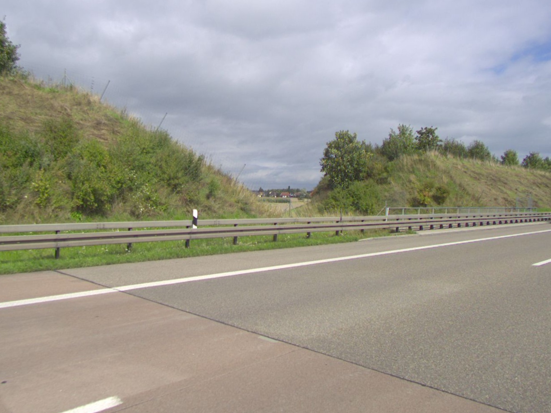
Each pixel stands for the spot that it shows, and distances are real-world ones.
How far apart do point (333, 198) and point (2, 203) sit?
139 feet

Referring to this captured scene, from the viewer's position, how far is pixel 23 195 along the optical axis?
1348 centimetres

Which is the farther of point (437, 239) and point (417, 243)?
point (437, 239)

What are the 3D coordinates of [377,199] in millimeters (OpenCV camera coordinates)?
(10911, -708, 50358)

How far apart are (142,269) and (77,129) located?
32.6 ft

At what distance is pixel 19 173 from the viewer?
44.9 feet

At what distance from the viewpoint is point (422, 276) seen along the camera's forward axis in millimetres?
9679

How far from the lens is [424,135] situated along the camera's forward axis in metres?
69.5

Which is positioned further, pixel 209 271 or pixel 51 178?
pixel 51 178

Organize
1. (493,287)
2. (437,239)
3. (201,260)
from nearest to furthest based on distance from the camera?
(493,287) < (201,260) < (437,239)

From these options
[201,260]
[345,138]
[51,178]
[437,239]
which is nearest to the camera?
[201,260]

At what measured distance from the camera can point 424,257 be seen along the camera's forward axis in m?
13.0

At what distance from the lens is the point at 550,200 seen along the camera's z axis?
67937 mm

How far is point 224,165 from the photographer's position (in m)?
24.9

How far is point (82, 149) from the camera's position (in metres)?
16.3

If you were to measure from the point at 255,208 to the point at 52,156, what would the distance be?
9792 millimetres

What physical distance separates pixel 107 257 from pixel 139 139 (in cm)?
933

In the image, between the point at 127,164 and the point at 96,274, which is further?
the point at 127,164

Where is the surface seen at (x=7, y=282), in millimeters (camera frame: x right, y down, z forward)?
(-4886, 1345, 7590)

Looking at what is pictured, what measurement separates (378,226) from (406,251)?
20.5ft

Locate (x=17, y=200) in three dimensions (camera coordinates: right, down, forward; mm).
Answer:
(-8198, -176, 13264)

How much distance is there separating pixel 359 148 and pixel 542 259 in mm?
41988

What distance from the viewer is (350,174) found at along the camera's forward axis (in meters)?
54.3
